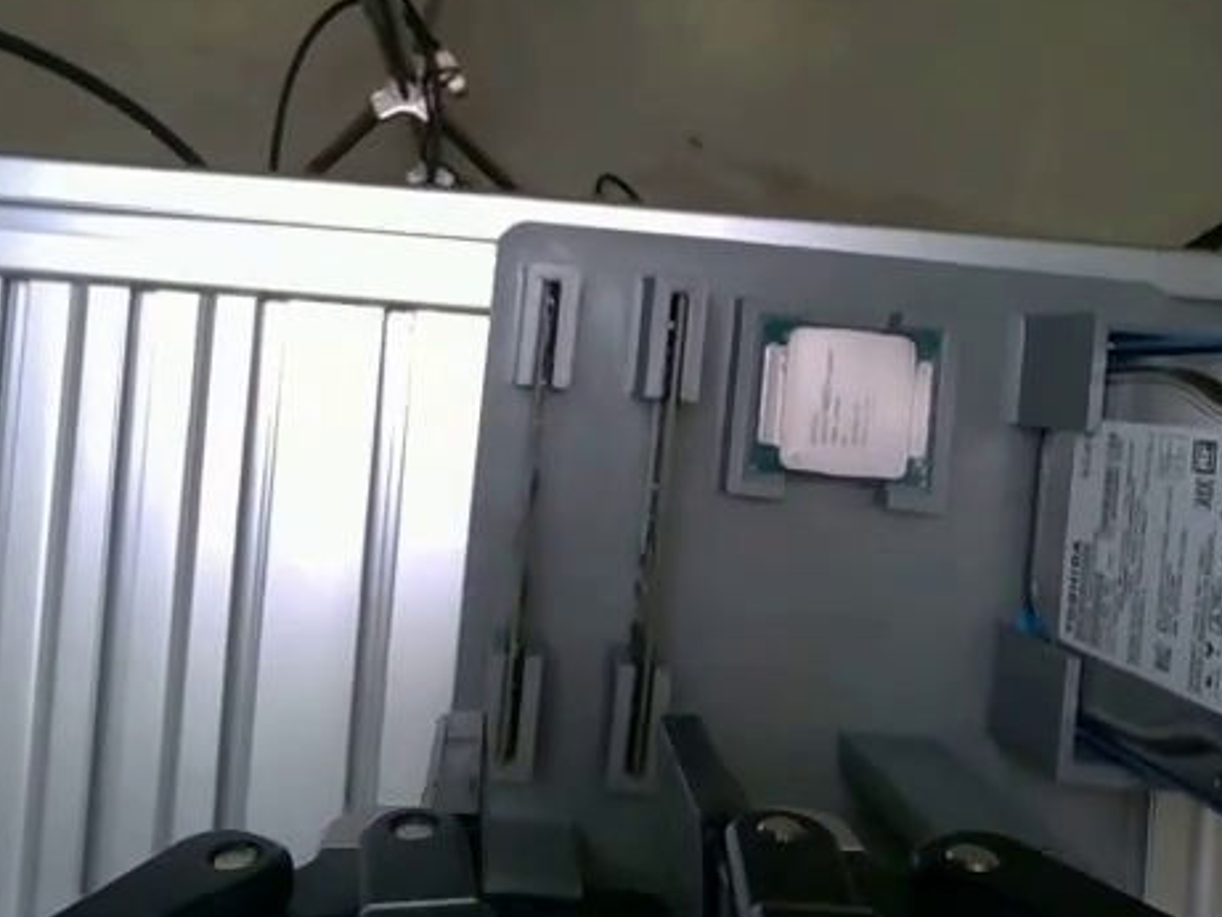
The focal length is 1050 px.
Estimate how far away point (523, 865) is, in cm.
28.6
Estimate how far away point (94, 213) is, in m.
0.322
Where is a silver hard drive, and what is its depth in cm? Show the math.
Pixel: (1194, 568)
Edge pixels: (1183, 359), (1183, 785)
Size in the image = 785 - 359 = 426 px
True size ≈ 10.0 cm
Distance from the camera = focal length · true size / size in the image = 1050 · 10.0 / 426 = 24.6 cm
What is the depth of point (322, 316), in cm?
32.3
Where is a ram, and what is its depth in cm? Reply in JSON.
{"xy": [650, 504], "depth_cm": 30.7}
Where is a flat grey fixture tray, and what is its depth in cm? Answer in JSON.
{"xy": [809, 634], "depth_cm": 31.1}
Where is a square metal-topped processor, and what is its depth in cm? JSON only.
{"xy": [841, 409], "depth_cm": 30.0}
